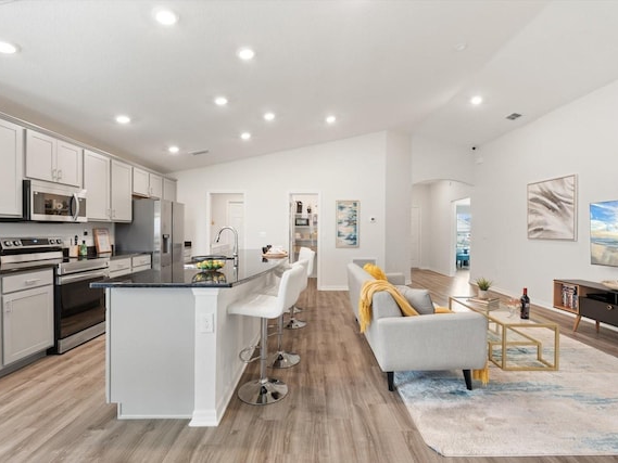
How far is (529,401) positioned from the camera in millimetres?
2392

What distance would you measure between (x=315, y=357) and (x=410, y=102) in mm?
4119

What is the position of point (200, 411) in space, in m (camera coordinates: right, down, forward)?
(-0.71, 1.19, 2.16)

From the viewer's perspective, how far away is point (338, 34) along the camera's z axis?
293 centimetres

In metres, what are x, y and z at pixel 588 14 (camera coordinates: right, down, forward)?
(2.77, -2.16, 3.14)

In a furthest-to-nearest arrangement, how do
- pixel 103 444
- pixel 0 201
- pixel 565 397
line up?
1. pixel 0 201
2. pixel 565 397
3. pixel 103 444

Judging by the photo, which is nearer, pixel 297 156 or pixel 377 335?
pixel 377 335

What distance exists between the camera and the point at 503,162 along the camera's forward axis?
6.37 m

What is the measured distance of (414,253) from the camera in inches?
411

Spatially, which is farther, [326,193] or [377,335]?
[326,193]

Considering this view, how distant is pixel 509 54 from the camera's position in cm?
399

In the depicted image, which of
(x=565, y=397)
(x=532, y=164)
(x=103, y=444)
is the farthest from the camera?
(x=532, y=164)

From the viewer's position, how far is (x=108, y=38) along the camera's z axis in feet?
8.01

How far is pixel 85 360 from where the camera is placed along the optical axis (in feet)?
10.6

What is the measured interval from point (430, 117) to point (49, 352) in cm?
668

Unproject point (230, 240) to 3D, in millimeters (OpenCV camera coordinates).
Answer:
(-1768, 194, 7459)

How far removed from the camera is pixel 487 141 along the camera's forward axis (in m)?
6.89

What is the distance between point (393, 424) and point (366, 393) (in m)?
0.43

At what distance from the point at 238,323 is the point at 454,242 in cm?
769

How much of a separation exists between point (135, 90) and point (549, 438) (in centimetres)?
439

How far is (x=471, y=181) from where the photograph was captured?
741 centimetres

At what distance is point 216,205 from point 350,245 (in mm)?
3124

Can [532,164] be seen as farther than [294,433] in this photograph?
Yes
